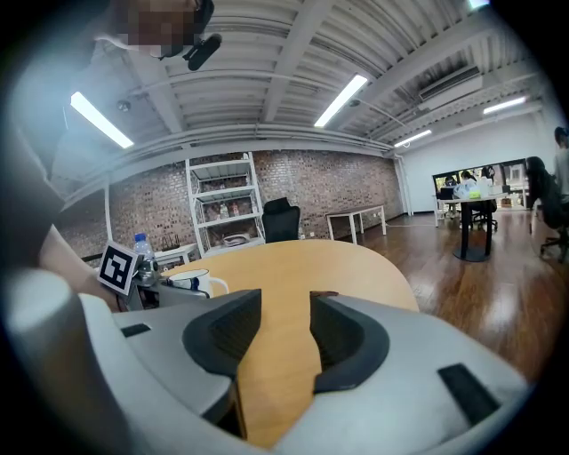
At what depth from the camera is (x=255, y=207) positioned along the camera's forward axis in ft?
6.675

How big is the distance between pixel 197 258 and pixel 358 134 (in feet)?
16.804

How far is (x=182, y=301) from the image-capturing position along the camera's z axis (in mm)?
164

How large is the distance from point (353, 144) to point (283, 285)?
4363mm

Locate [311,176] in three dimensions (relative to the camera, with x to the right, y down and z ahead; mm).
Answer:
(628, -1160, 3014)

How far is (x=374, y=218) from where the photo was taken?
3763 millimetres

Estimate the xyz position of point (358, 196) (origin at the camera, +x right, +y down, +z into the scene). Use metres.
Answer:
(2.117, -0.835, 3.538)

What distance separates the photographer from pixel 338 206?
3.274 meters

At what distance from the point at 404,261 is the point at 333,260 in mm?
1870

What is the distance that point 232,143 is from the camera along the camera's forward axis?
235.9 centimetres

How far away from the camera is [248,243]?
1929mm

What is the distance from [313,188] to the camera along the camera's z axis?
119.20 inches

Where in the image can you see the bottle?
(141, 245)

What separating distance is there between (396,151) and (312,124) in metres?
3.304

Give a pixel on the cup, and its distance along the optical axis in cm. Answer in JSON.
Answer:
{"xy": [197, 283], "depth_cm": 21.1}

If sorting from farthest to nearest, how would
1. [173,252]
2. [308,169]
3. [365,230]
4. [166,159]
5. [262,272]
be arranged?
[365,230], [308,169], [166,159], [173,252], [262,272]

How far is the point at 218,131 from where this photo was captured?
1893 mm

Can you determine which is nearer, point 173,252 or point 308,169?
point 173,252

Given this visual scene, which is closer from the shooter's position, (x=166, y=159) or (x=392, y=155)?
(x=166, y=159)
